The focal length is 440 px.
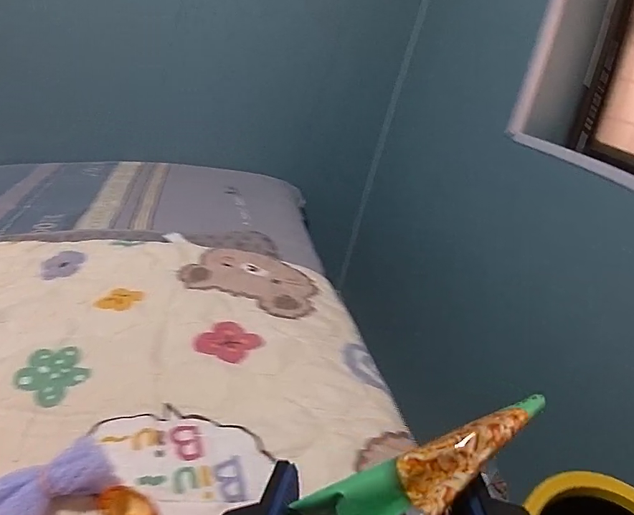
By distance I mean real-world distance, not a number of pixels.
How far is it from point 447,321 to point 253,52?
117.4 cm

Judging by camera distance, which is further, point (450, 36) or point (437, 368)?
point (450, 36)

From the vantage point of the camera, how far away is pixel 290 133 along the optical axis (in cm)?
166.0

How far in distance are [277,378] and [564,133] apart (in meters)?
0.922

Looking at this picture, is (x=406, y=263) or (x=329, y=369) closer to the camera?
(x=329, y=369)

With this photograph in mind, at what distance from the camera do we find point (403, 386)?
124.9 centimetres

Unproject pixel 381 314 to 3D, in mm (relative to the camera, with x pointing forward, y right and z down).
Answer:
(1490, 222, 194)

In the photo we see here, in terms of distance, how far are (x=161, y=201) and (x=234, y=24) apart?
0.772m

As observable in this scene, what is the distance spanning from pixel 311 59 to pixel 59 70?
0.957 meters

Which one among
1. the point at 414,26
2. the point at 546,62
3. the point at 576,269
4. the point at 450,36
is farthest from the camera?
the point at 414,26

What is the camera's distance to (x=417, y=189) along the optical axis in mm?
1375

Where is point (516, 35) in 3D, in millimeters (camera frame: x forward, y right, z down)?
(955, 475, -605)

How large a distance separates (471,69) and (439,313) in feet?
2.357

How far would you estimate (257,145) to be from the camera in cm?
165.6

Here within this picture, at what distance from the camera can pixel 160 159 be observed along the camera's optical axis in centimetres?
160.5

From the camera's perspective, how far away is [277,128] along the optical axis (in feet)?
5.385

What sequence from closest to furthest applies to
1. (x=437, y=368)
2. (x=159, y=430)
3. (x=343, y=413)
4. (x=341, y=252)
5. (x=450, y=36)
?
1. (x=159, y=430)
2. (x=343, y=413)
3. (x=437, y=368)
4. (x=450, y=36)
5. (x=341, y=252)

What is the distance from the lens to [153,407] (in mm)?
422

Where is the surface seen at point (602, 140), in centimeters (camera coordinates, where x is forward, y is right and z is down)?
(86.0, 64.7, -31.7)

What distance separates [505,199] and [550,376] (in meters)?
0.417

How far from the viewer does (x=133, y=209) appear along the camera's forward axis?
1.080 metres

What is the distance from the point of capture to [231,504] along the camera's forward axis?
0.330 m

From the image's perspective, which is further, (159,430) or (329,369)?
(329,369)
